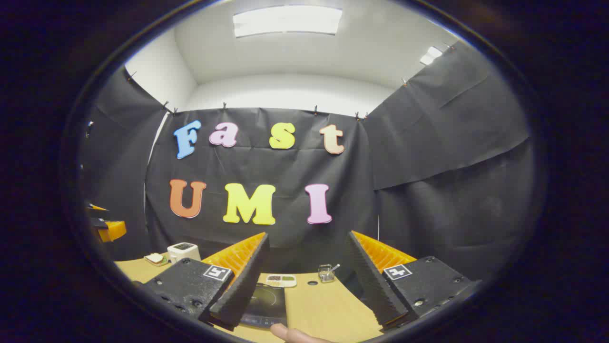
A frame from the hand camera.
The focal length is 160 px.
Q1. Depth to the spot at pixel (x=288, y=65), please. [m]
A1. ~2.028 m

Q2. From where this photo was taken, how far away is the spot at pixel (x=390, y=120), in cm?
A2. ~92.7 cm

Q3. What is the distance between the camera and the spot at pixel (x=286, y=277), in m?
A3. ~0.698 m

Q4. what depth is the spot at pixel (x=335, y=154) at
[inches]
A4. ~45.7 in

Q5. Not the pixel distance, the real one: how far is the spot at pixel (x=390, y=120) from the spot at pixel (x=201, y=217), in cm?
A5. ~158.0 cm

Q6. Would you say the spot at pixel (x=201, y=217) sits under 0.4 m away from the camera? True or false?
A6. False

